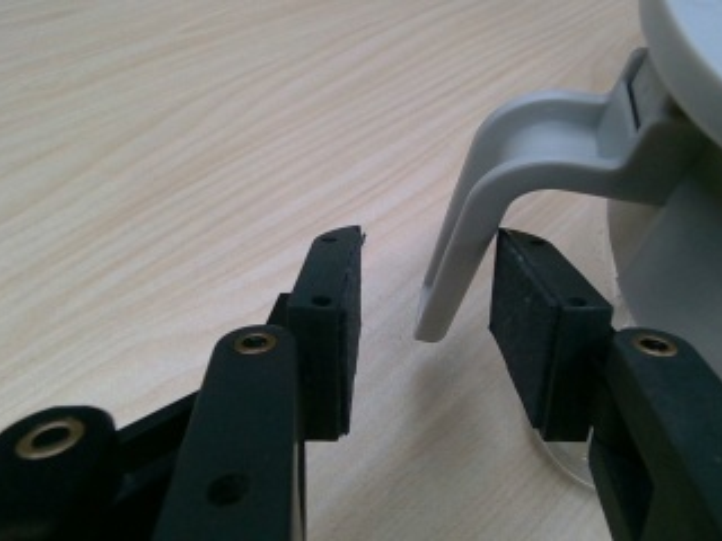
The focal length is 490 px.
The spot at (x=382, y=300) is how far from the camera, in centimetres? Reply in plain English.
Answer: Roughly 17.3 centimeters from the viewpoint.
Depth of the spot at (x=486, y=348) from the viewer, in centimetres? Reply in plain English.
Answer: Looks like 16.2 centimeters.
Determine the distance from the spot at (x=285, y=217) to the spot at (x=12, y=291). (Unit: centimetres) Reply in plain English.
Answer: Estimated: 9.5 centimeters.
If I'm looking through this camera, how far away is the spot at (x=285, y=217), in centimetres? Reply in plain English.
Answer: Approximately 19.6 centimeters.
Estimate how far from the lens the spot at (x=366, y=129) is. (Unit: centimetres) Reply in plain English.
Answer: 23.0 centimeters, roughly.
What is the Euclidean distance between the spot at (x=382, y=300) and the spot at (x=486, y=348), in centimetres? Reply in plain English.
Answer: Around 3.9 centimeters.
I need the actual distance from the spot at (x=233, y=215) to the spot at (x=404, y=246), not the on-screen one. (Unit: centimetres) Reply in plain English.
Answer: 6.8 centimeters or so.
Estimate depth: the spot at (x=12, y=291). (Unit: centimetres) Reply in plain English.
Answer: Around 17.4 centimeters.
